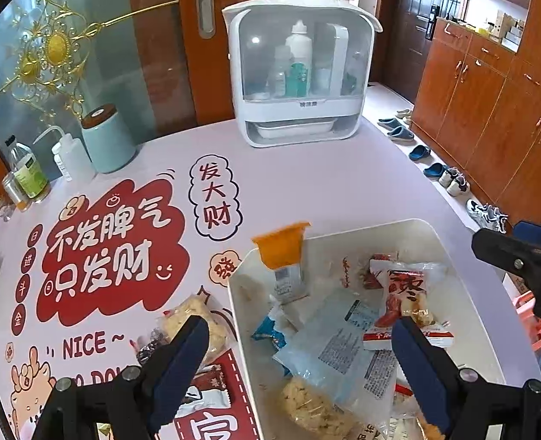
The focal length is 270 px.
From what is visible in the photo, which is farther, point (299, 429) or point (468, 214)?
point (468, 214)

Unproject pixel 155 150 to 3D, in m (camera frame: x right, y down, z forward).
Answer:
(-0.267, -0.166, 0.563)

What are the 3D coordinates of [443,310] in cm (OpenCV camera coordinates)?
(20.8, 10.5, 25.6)

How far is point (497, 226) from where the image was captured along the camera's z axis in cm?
119.5

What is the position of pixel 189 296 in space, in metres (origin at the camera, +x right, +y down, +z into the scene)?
(-0.104, 0.094, 0.315)

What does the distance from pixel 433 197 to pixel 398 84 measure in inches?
108.83

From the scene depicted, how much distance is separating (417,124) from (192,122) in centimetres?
191.8

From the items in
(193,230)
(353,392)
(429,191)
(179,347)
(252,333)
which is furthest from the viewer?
(429,191)

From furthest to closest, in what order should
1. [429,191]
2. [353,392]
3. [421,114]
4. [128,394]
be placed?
[421,114]
[429,191]
[353,392]
[128,394]

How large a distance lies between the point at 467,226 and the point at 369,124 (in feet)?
3.916

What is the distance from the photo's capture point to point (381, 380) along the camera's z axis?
19.7 cm

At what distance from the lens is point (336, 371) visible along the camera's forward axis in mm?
198

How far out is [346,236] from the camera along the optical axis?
0.279 meters

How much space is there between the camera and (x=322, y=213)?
41.1 centimetres

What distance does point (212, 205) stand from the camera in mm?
434

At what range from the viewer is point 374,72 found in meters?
2.664

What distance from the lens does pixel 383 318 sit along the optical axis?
9.26 inches

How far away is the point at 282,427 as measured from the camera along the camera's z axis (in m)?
0.206

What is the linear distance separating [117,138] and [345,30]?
0.491 metres

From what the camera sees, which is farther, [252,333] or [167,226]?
[167,226]

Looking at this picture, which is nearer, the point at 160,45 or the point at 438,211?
the point at 438,211

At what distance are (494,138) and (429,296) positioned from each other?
5.232ft

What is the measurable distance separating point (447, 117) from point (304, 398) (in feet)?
6.637
